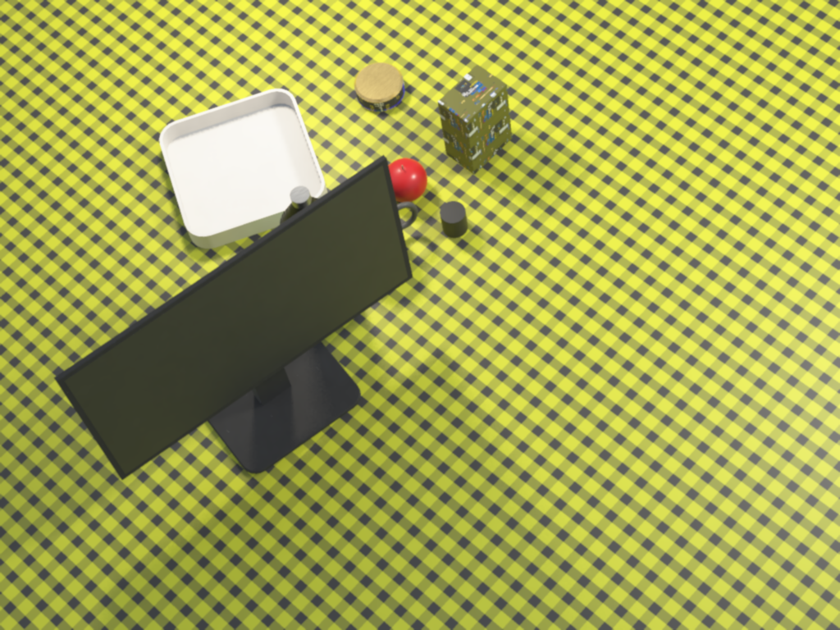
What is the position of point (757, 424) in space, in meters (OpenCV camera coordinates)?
(0.511, 0.166, 2.574)

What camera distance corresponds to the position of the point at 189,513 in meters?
2.603

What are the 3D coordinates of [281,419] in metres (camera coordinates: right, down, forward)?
(-0.216, 0.163, 2.651)

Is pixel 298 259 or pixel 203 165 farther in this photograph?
pixel 203 165

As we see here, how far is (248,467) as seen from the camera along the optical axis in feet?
8.589

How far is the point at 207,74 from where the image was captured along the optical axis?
3.001 metres

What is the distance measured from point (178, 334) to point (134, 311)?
46.0 centimetres

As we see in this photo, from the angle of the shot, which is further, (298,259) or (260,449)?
(260,449)

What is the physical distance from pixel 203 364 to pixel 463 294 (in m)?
0.491

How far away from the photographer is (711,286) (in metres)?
2.694

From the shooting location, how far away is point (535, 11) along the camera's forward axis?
2990 millimetres

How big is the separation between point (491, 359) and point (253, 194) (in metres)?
0.517

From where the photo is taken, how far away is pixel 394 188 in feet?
9.124

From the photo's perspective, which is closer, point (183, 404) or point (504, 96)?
point (183, 404)

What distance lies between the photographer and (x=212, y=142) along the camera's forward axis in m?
2.926

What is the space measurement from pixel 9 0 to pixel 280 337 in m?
1.020

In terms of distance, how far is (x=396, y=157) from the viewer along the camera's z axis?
9.433 ft

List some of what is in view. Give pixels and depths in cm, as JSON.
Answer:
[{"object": "box", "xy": [475, 119], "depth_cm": 272.3}, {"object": "tray", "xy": [239, 166], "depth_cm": 289.6}]
